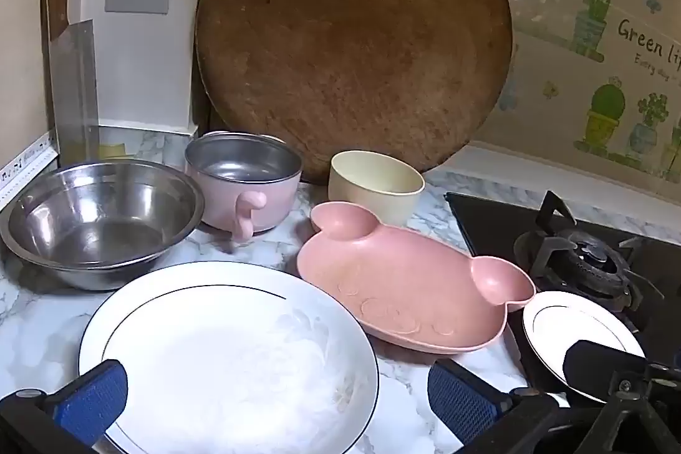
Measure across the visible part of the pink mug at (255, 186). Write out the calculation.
True span ≈ 9.7 cm
Opposite edges: (199, 186), (297, 186)
Span in pixels = 297 - 199 = 98 px
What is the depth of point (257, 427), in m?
0.29
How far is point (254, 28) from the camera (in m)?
0.49
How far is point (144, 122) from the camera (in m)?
0.56
